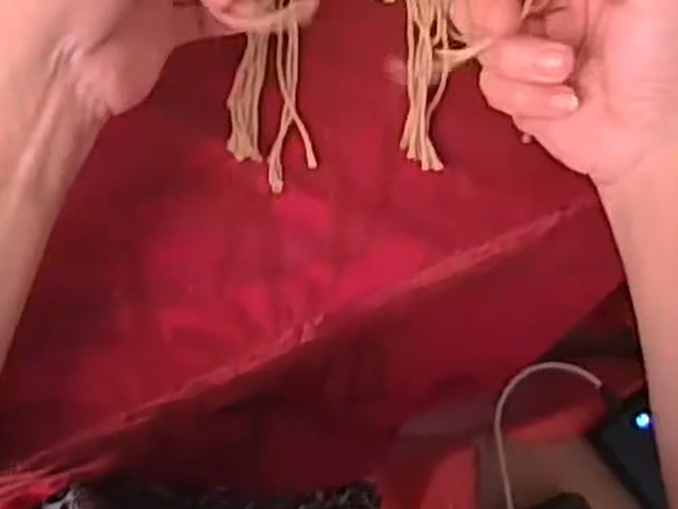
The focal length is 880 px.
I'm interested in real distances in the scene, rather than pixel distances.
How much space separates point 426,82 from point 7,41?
7.86 inches

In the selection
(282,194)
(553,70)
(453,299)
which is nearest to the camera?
(553,70)

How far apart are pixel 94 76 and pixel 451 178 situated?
0.591ft

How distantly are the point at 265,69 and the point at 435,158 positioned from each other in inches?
3.45

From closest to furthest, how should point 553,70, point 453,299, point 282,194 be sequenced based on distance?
1. point 553,70
2. point 282,194
3. point 453,299

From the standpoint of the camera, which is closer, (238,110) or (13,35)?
(13,35)

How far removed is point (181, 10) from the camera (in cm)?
35.8

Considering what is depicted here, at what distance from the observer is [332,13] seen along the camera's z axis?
16.50 inches

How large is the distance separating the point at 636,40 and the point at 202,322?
0.20 meters

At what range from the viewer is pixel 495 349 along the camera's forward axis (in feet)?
2.35

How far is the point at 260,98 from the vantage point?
1.339 feet

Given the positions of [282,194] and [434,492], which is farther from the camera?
[434,492]

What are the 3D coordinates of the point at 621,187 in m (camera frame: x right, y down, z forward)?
(0.113, -0.026, 0.375)

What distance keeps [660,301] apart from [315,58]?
184 mm

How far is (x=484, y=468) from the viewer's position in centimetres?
71.4

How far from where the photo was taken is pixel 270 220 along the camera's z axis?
1.302 feet

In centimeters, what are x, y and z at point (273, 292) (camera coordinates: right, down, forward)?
(-3.0, 1.7, 39.1)

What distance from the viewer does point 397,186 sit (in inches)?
16.24

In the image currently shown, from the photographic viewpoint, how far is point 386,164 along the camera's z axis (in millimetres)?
414

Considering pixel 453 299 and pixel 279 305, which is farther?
pixel 453 299

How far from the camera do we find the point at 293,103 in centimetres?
41.1

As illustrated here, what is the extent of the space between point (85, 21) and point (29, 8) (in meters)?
0.02

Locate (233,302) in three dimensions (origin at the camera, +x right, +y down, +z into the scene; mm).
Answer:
(-47, 22, 388)
